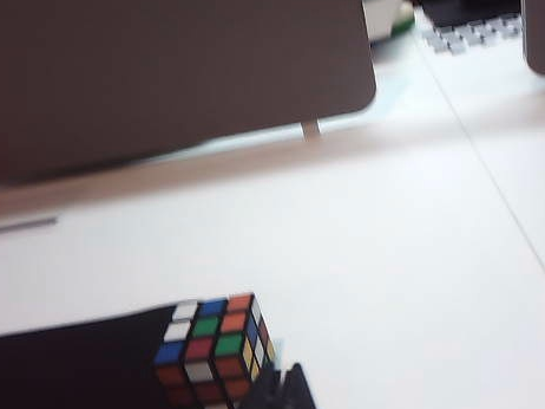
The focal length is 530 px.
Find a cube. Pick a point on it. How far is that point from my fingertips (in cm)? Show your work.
Where the fingertips would meet: at (285, 387), depth ≈ 9.6 cm
Cube: at (215, 350), depth ≈ 32.8 cm
Ahead = object depth - fingertip depth = 32.8 - 9.6 = 23.2 cm
Right of the fingertips ≈ -6.5 cm
Down from the fingertips ≈ 6.8 cm
Total distance = sqrt(ahead^2 + right^2 + down^2) = sqrt(23.2^2 + (-6.5)^2 + 6.8^2) = 25.0 cm
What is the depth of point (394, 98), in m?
0.83
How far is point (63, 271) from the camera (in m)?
0.56
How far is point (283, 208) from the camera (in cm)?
59.0
